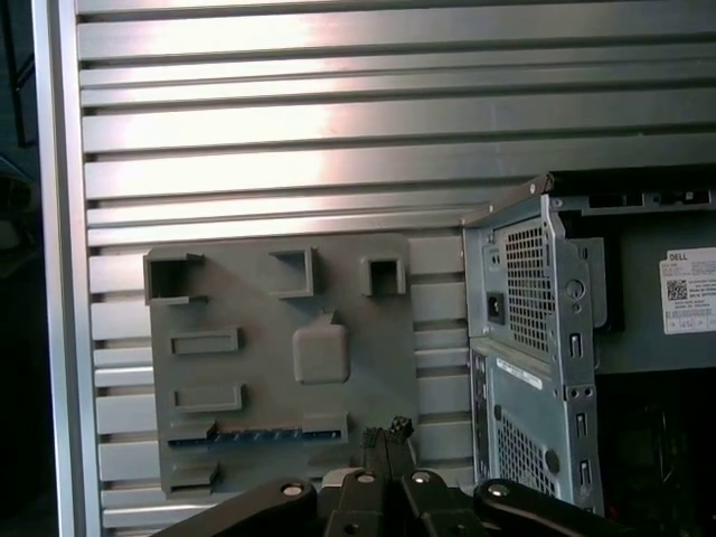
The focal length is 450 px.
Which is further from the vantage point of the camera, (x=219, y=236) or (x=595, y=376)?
(x=219, y=236)

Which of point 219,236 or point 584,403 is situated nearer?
point 584,403

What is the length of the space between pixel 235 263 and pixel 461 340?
20.2 cm

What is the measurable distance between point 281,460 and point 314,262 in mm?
168

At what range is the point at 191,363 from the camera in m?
0.367

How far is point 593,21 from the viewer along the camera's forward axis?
1.266ft

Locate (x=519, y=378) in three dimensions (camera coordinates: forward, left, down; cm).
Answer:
(26.2, -9.7, 6.2)

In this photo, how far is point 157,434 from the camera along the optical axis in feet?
1.215

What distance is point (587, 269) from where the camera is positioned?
209 millimetres

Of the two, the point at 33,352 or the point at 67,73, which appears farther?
the point at 33,352

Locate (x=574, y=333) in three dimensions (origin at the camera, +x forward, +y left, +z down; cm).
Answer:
(20.9, -10.3, 2.8)

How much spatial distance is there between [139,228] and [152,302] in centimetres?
8.3

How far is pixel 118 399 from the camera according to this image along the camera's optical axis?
37.2cm

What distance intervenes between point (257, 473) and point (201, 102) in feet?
1.044

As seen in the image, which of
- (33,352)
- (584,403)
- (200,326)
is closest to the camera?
(584,403)

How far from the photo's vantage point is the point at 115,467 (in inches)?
14.63

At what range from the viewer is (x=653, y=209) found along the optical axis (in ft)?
0.699

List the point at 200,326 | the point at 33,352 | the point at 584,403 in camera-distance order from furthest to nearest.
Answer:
the point at 33,352 > the point at 200,326 > the point at 584,403

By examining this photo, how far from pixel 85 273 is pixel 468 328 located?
32.8cm

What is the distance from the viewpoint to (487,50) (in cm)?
38.4

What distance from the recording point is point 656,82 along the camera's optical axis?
386mm

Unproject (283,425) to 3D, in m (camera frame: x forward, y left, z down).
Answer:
(0.370, 0.061, 0.126)
